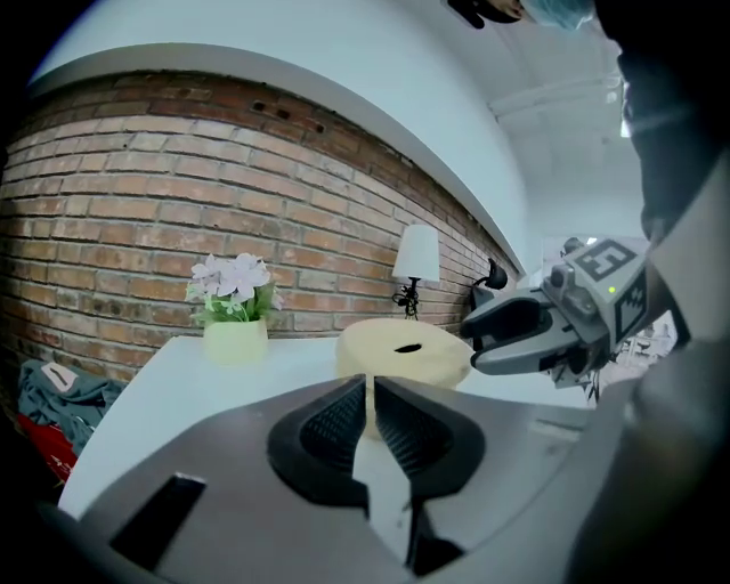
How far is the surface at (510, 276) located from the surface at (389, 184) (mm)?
2094 mm
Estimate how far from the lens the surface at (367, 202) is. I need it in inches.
21.2 in
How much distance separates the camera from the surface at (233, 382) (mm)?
214 mm
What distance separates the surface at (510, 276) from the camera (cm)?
177.9 cm
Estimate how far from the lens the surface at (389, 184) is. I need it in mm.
577 mm
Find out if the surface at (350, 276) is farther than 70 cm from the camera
no
